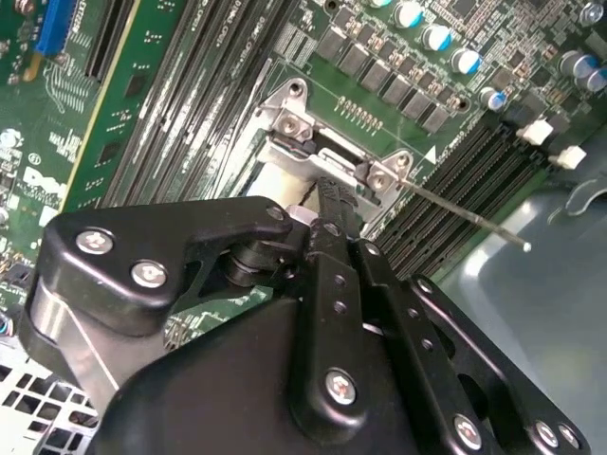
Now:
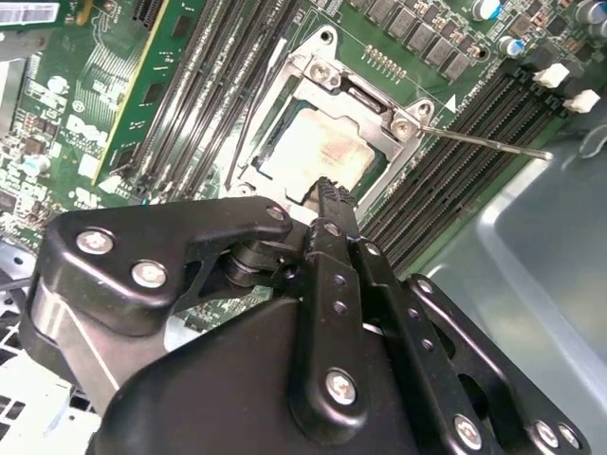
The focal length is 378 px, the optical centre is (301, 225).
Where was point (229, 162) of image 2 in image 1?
hidden
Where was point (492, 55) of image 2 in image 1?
[473, 106]
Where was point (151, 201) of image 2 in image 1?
hidden
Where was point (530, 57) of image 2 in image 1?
[512, 113]
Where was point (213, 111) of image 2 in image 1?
[177, 166]
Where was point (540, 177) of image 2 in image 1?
[526, 228]
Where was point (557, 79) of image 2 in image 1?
[540, 136]
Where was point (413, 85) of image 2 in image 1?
[390, 137]
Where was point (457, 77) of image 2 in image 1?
[436, 129]
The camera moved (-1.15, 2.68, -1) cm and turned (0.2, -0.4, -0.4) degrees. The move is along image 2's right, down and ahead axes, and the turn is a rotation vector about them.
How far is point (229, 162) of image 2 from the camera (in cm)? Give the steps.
Same point in image 1: hidden, so can't triangulate
Depth ≈ 18.9 cm
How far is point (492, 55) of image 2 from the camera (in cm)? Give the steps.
Same point in image 1: (473, 106)
Lens distortion: small
With the camera's turn undone = (473, 106) rotated by (-0.2, 0.4, 0.4) degrees = (477, 108)
Disparity in y = 108 − 55 = 53 px
Pixels from centre = 108 − 225 = -117 px
Depth = (focal length × move down − pixels from centre × move ahead) / disparity = (378 × 2.68 − (-117) × (-1)) / 53 = (1013.04 − 117) / 53 = 896.04 / 53 = 16.9 cm
